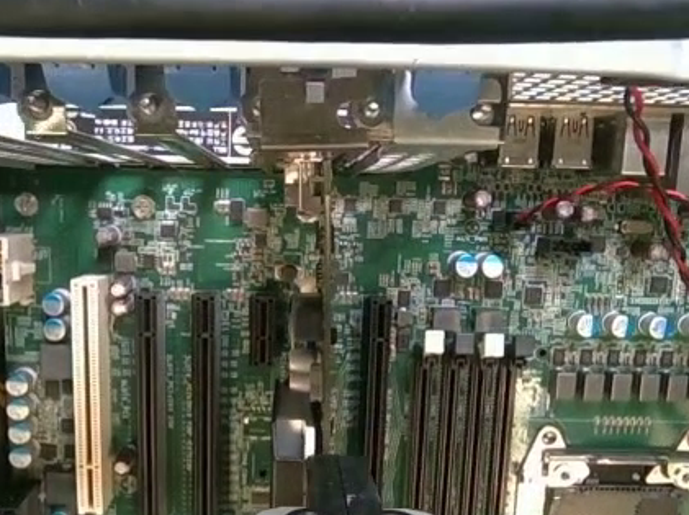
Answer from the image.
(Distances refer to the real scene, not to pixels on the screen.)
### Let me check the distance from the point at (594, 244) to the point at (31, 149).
18.8 centimeters

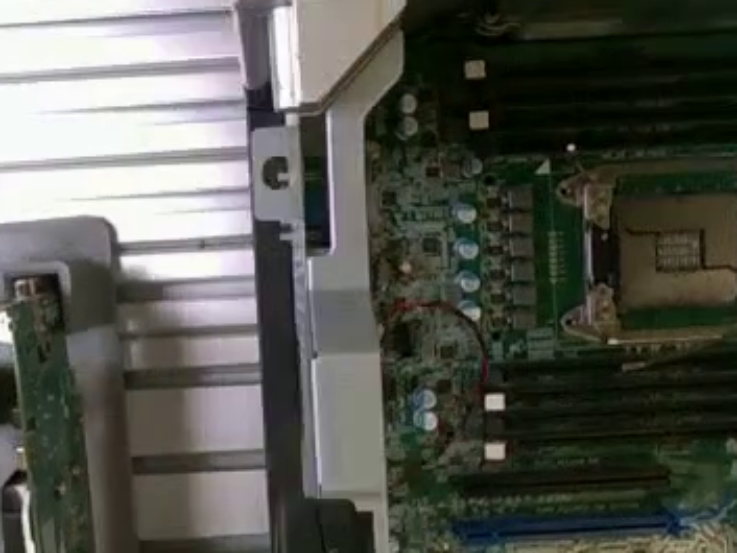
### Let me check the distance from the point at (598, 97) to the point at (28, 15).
25.1 centimeters

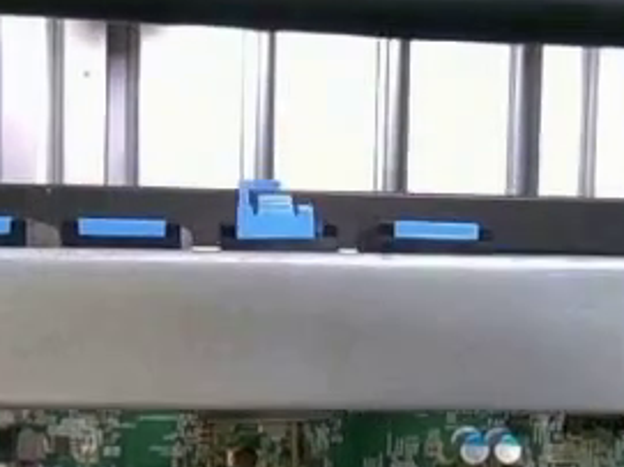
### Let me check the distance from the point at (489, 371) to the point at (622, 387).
1.5 centimeters

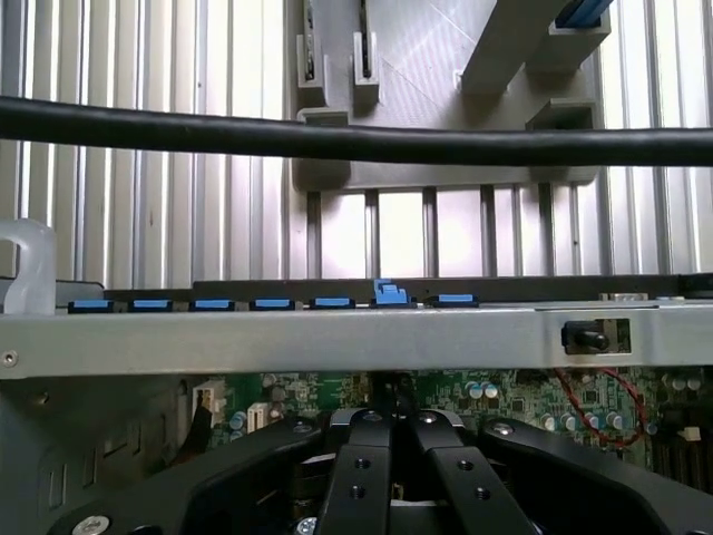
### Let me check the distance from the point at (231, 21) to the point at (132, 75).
7.8 centimeters

